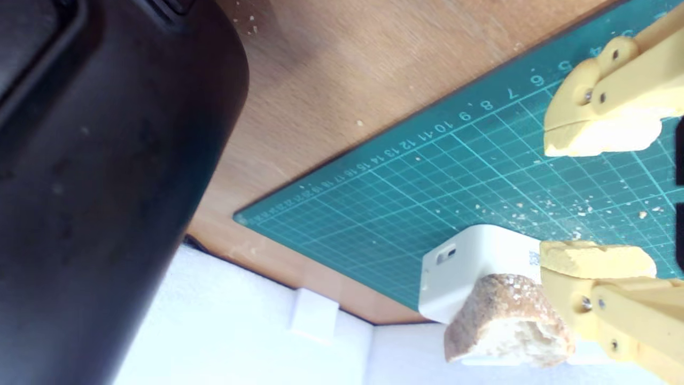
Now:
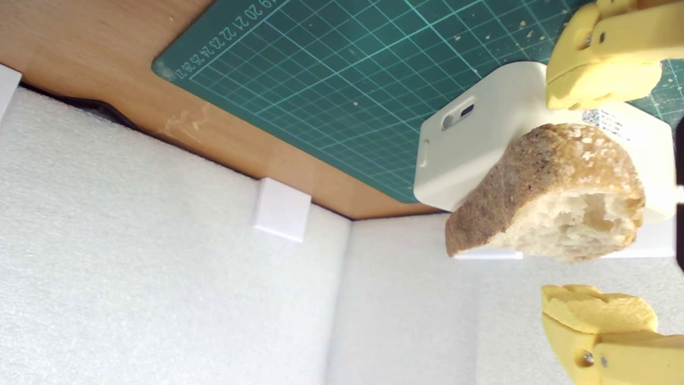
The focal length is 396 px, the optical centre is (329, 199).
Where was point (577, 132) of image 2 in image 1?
[511, 280]
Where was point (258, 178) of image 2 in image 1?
[295, 289]
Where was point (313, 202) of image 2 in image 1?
[340, 309]
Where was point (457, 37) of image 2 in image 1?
[438, 210]
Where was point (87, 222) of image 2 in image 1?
[167, 328]
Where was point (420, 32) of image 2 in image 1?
[414, 207]
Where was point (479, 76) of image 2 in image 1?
[457, 230]
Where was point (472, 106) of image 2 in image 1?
[454, 250]
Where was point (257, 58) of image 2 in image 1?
[306, 214]
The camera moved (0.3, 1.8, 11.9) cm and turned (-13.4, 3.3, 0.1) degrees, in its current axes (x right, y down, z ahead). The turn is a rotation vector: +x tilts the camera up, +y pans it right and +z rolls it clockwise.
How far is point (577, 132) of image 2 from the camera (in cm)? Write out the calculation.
In image 1: (511, 280)
Lens distortion: small
With the camera's turn undone = (511, 280) rotated by (13.4, -3.3, -0.1) degrees = (481, 185)
Shift in x = 481 - 577 = -96 px
Pixels from centre = 481 - 329 = 152 px
Depth = (focal length * move right - pixels from centre * move ahead) / shift = (396 * 0.3 - 152 * 11.9) / (-96) = (118.8 - 1808.8) / (-96) = -1690 / (-96) = 17.6 cm
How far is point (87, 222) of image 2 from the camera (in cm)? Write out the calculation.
In image 1: (167, 328)
Lens distortion: small
With the camera's turn undone = (167, 328) rotated by (13.4, -3.3, -0.1) degrees = (148, 233)
Shift in x = 148 - 87 = 61 px
Pixels from centre = 148 - 329 = -181 px
Depth = (focal length * move right - pixels from centre * move ahead) / shift = (396 * 0.3 - (-181) * 11.9) / 61 = (118.8 - (-2153.9)) / 61 = 2272.7 / 61 = 37.3 cm
